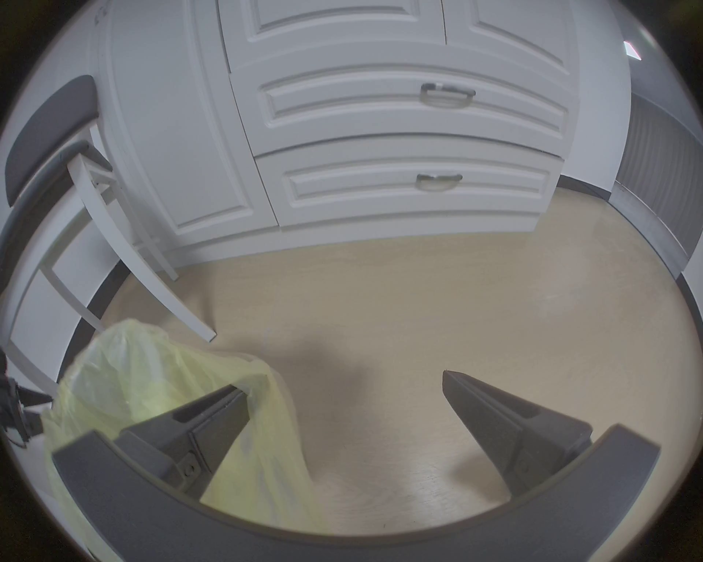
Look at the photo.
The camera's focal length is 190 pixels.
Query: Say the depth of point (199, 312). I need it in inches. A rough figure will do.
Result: 16
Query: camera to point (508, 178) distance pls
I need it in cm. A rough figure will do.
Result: 36
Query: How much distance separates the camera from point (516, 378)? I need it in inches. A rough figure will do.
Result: 9
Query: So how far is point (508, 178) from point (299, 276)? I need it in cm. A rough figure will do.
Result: 58
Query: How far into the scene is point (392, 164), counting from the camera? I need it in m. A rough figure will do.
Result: 0.36
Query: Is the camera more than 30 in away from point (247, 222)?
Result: Nope
